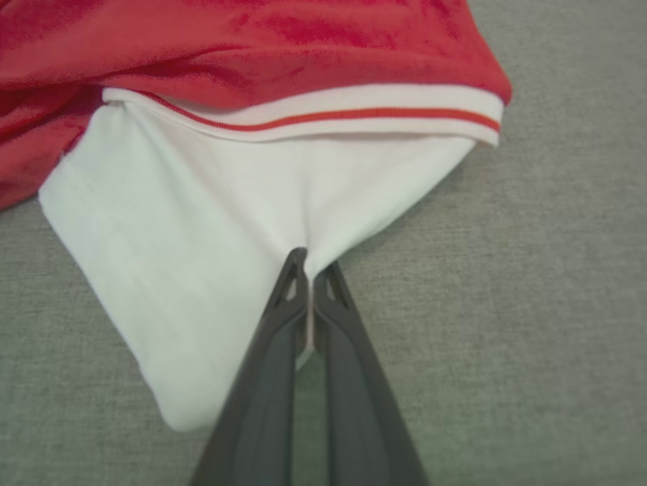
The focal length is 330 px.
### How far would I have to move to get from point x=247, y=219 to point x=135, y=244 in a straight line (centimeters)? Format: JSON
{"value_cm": 3.8}

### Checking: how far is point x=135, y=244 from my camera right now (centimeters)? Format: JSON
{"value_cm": 10.7}

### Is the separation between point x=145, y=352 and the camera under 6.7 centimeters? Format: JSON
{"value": false}

